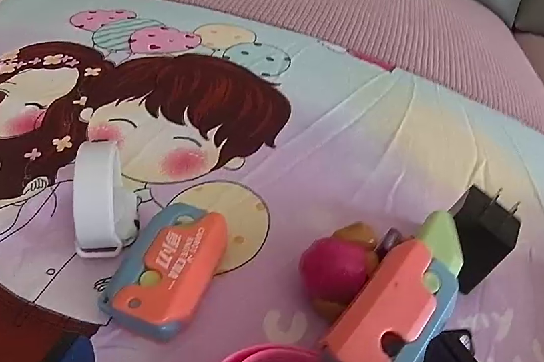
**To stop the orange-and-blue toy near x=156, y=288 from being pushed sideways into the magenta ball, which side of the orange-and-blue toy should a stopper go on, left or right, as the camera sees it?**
right

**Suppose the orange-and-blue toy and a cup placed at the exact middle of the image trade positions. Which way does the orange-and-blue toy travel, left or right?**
right

